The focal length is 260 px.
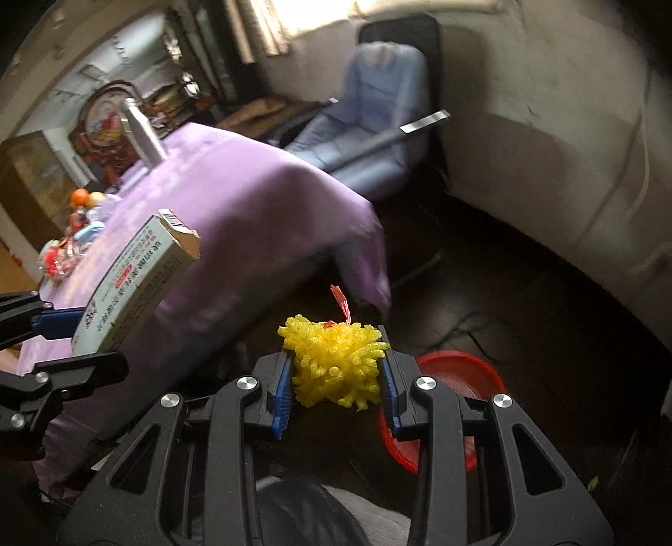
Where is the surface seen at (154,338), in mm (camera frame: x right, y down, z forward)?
(-162, 62, 182)

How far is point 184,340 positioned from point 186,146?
461mm

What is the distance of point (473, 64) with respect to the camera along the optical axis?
1.698ft

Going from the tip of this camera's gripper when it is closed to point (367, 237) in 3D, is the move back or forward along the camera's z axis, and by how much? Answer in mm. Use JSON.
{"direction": "forward", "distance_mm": 96}

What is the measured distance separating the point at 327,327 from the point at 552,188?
0.873m

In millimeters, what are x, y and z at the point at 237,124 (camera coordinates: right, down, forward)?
(-602, -872, 1316)

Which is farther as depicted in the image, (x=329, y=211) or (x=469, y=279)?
(x=469, y=279)

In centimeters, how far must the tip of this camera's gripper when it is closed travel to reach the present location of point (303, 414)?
82.1

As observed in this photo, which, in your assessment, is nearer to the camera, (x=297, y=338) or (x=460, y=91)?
(x=297, y=338)

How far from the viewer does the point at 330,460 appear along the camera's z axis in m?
0.666

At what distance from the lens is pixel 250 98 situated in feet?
4.990

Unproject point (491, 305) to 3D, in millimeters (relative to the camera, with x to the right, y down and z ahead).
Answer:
(569, 138, 826)

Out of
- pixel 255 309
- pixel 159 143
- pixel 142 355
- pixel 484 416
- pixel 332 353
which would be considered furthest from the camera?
pixel 159 143

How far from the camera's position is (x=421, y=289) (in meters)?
0.960

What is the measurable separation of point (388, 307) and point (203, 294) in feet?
0.890

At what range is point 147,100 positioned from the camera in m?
2.939

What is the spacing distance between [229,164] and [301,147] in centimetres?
75.1

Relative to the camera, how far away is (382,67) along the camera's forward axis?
541 millimetres

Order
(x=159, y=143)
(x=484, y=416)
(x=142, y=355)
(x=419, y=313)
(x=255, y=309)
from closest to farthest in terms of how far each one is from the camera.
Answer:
(x=484, y=416) → (x=142, y=355) → (x=255, y=309) → (x=159, y=143) → (x=419, y=313)

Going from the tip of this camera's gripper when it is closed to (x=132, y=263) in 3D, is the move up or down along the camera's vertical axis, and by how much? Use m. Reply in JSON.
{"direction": "up", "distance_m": 0.039}

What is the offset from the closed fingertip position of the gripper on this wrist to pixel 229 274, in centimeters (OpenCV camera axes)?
(-9.0, -3.2, 7.3)

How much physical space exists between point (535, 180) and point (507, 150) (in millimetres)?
133

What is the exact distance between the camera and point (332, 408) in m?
0.780

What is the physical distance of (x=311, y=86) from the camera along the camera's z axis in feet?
3.956

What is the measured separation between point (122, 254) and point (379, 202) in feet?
1.992

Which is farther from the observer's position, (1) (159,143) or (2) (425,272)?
(2) (425,272)

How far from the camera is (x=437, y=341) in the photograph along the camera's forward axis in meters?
0.818
